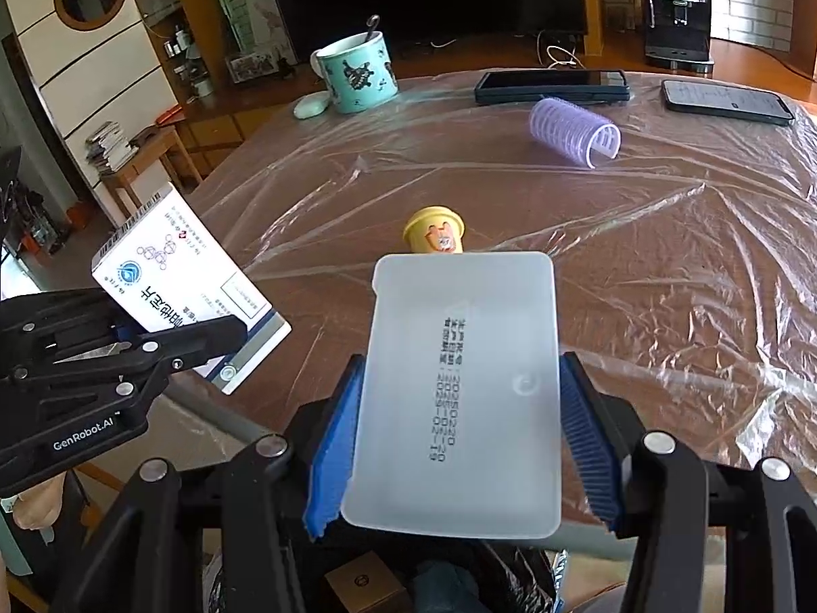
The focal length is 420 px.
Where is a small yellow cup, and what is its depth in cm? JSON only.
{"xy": [435, 230], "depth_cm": 23.6}
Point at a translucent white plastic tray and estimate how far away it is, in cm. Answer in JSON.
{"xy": [462, 392], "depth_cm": 10.1}
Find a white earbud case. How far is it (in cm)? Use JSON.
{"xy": [310, 106], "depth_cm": 48.6}
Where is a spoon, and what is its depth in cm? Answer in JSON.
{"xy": [372, 22], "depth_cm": 38.6}
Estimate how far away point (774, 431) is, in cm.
14.1
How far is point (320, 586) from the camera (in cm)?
29.1
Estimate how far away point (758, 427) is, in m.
0.144
